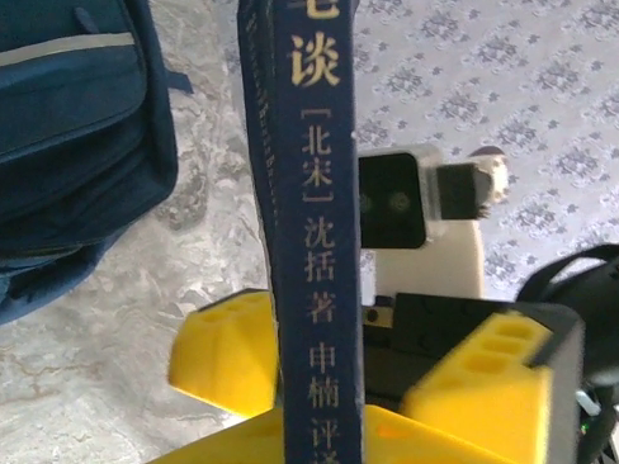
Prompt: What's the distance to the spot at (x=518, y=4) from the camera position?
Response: It's about 62.2 cm away.

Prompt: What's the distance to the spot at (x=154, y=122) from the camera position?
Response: It's about 38.2 cm away.

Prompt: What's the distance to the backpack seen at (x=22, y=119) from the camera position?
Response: It's about 28.3 cm away.

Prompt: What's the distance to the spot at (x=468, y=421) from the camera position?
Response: It's about 9.5 cm away.

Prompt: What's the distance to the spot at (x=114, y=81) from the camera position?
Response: It's about 34.8 cm away.

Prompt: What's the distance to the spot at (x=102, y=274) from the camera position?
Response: It's about 40.7 cm away.

